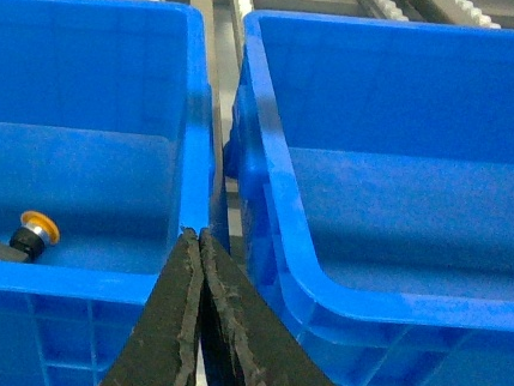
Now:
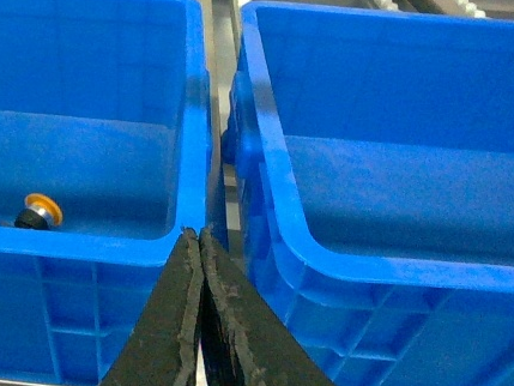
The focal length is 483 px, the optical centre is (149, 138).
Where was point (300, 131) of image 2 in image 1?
[304, 143]
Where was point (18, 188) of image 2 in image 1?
[14, 204]
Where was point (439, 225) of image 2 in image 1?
[448, 241]
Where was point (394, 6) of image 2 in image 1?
[399, 11]
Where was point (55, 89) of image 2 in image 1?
[53, 100]
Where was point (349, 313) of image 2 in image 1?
[361, 350]
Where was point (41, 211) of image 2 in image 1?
[37, 229]
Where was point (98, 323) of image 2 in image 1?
[95, 357]
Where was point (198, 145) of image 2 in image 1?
[200, 167]
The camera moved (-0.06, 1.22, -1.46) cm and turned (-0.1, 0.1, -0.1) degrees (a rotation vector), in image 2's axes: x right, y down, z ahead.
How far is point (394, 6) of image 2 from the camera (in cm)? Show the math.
Match in image 1: (399, 11)
Lens distortion: small
Corrected for the turn = (399, 11) rotated by (0.1, -0.1, 0.1) degrees = (398, 11)
Shift in y = 11 - 6 = 5 px, too small to triangulate
Depth: about 92.3 cm
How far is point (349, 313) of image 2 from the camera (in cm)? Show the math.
Match in image 1: (361, 350)
Lens distortion: small
Corrected for the turn = (361, 350) rotated by (0.1, -0.1, 0.1) degrees = (359, 349)
Shift in y = 349 - 313 = 36 px
Pixels from centre = 349 - 138 = 211 px
Depth = (focal length * move down - pixels from centre * move ahead) / shift = (483 * 1.22 - 211 * (-1.46)) / 36 = (589.26 - (-308.06)) / 36 = 897.32 / 36 = 24.9 cm
